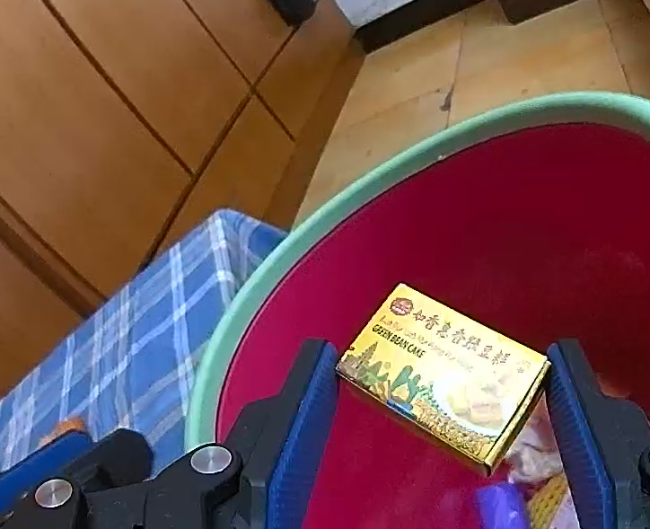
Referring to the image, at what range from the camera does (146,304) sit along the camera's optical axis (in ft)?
1.488

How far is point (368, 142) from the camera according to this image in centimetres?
166.3

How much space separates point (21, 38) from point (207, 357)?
1029mm

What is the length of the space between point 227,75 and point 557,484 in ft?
4.563

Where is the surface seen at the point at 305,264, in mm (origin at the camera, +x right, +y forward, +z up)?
(-11, 305, 0)

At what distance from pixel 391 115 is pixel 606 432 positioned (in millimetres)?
1702

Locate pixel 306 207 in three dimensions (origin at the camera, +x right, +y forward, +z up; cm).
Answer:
(-5.5, 161.4, 16.2)

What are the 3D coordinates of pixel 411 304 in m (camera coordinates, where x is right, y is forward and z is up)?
(0.020, 0.126, -0.009)

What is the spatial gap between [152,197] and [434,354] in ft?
3.814

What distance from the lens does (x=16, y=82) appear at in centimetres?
94.4

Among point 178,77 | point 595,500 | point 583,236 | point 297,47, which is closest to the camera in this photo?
point 595,500

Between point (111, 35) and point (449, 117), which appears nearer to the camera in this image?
point (111, 35)

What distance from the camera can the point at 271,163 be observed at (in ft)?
5.101

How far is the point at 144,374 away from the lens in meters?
0.374

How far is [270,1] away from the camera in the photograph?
5.554 feet

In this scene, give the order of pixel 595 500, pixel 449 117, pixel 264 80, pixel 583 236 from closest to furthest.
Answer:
pixel 595 500
pixel 583 236
pixel 449 117
pixel 264 80

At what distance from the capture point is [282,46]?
5.625ft

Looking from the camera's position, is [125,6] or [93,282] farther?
[125,6]

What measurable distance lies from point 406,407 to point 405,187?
0.198m

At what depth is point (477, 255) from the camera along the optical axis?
31.1 centimetres

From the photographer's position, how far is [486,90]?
1.456m

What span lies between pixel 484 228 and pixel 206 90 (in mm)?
1243

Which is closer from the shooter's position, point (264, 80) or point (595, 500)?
point (595, 500)
